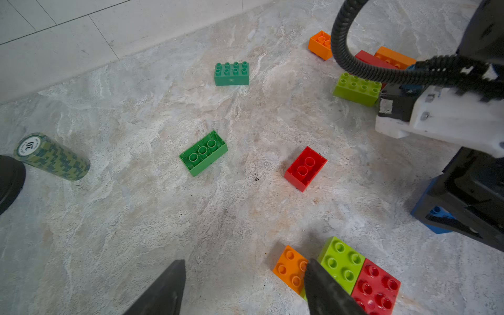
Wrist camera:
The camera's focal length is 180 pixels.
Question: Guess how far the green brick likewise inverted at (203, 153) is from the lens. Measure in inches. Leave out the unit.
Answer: 10.1

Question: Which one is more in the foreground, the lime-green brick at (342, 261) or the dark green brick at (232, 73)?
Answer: lime-green brick

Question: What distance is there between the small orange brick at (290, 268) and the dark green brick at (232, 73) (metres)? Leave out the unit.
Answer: 0.292

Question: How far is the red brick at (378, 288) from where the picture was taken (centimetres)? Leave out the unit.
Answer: 15.6

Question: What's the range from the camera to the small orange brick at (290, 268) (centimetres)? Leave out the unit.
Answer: 18.3

